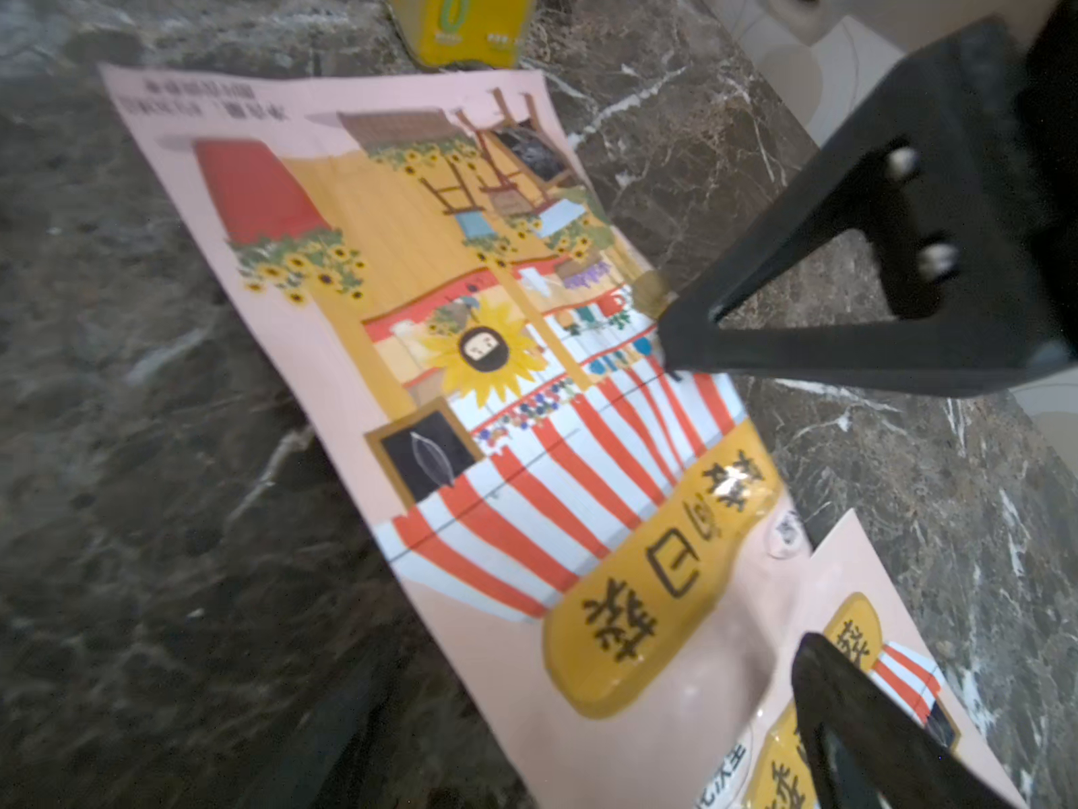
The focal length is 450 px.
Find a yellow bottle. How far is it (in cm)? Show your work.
Pixel: (453, 32)
Endpoints: (401, 34), (523, 34)
Size in pixels = 523 − 401 = 122 px
Actual size ≈ 4.2 cm
Distance = focal length × actual size ÷ size in pixels = 450 × 4.2 ÷ 122 = 15.5 cm
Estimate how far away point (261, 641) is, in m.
0.092
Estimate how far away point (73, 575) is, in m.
0.084
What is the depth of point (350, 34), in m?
0.155
